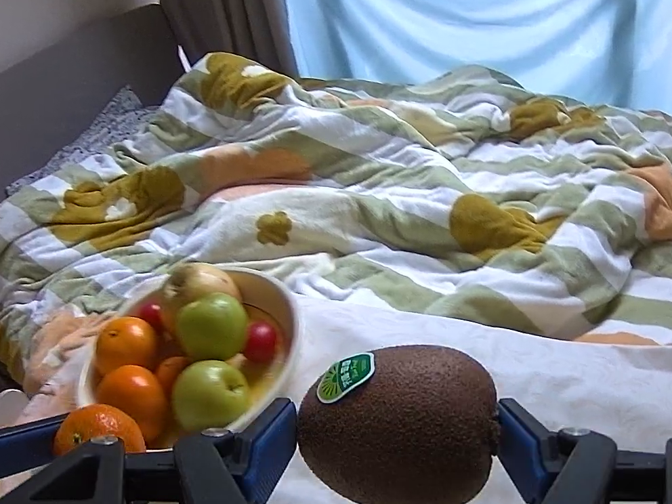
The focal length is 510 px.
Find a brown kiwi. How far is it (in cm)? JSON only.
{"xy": [409, 442], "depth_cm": 11.9}
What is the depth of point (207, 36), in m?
1.449
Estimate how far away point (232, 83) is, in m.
1.087
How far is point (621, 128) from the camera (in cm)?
97.5
